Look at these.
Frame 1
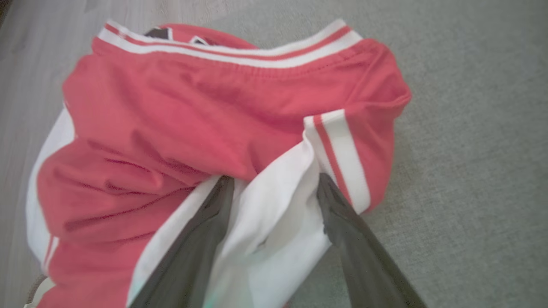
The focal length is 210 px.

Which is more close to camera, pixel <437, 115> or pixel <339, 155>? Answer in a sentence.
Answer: Pixel <339, 155> is closer to the camera.
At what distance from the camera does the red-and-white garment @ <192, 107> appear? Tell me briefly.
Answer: Roughly 104 millimeters.
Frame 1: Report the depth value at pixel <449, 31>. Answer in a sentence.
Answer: Its depth is about 151 millimeters.
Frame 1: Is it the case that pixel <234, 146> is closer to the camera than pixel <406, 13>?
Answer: Yes
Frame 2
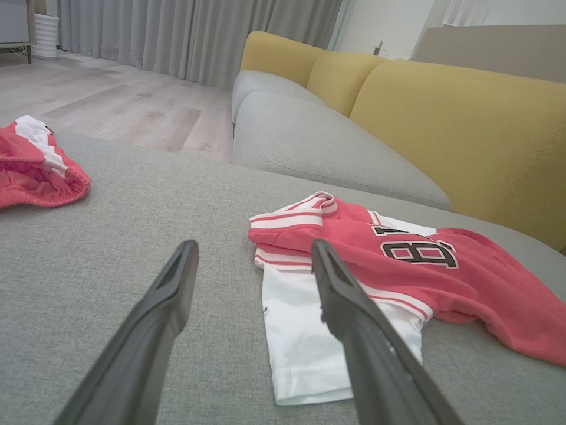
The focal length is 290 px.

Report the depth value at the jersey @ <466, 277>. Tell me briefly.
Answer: 285 millimeters or so.
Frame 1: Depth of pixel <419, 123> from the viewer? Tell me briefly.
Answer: 135 millimeters, roughly.
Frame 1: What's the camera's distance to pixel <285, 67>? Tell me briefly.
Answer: Approximately 116 millimeters.
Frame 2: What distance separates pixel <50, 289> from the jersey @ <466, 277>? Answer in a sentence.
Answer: It comes to 349 millimeters.
